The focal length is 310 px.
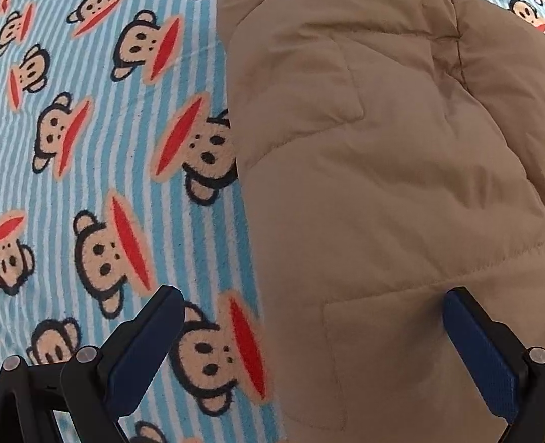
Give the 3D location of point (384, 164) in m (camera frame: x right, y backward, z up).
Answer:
(0.043, -0.112, 0.022)

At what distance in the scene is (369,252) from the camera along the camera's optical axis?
10.9 cm

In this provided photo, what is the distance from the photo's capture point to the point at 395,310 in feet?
0.347

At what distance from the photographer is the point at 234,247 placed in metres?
0.210

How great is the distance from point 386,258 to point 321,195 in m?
0.034

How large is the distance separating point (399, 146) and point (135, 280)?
189mm

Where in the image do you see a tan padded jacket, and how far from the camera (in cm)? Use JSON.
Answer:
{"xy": [390, 177], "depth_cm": 11.2}

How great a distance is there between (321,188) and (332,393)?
0.084 m

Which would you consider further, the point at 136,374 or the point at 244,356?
the point at 244,356

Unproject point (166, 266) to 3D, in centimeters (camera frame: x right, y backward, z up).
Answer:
(-7.4, -20.6, -3.2)

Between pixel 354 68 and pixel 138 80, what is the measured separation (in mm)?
198

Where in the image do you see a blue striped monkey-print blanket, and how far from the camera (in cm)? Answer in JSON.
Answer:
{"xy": [57, 136], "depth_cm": 22.4}

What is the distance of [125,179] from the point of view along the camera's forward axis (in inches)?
8.54

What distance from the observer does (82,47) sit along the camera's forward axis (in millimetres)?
237

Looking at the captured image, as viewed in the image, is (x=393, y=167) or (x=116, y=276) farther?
(x=116, y=276)

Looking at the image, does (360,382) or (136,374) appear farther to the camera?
(360,382)

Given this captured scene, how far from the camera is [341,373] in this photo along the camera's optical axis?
0.110 metres

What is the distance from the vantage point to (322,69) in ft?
0.407

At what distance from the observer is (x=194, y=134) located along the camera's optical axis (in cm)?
22.3
